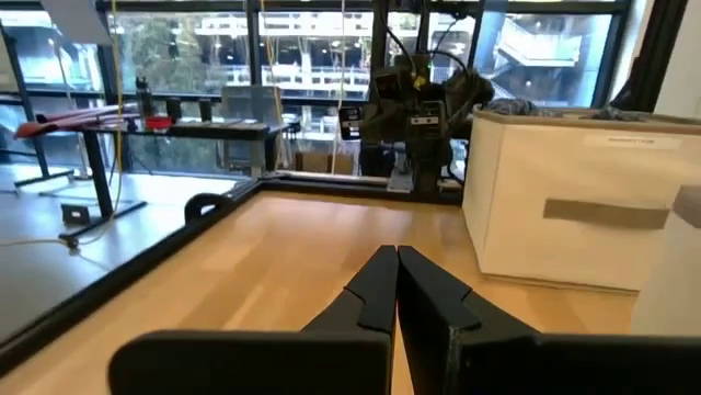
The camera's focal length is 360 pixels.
Input: Ranking the point at x=394, y=300 and the point at x=187, y=156 by distance from the camera, which comes out farther?
Output: The point at x=187, y=156
Input: Would you say the point at x=584, y=52 sits under 4 feet away from the camera? Answer yes or no.
Output: No
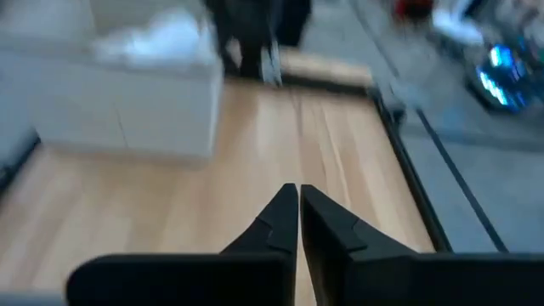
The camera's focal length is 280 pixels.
Input: Ranking the point at x=462, y=113 and the point at x=291, y=181 by distance from the camera, which comes out farther?
Output: The point at x=462, y=113
Input: Would you say the point at x=177, y=172 sits under 0.9 feet away from the camera? Answer yes or no.
Output: No
